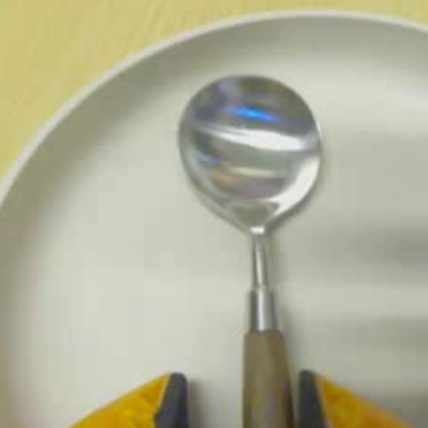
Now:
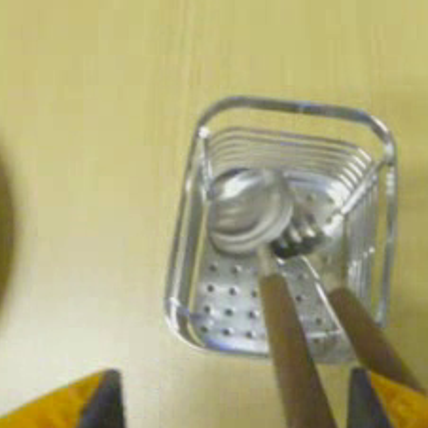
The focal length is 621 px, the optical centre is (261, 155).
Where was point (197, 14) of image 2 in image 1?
out of view
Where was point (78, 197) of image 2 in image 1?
out of view
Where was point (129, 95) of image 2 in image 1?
out of view
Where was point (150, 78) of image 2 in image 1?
out of view
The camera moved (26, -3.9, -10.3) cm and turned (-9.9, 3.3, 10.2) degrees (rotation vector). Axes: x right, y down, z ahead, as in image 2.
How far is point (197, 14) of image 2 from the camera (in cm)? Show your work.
In image 1: out of view, so can't triangulate
Estimated depth ~ 37.0 cm
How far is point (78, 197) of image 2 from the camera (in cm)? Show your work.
In image 1: out of view, so can't triangulate
Estimated depth ~ 32.6 cm
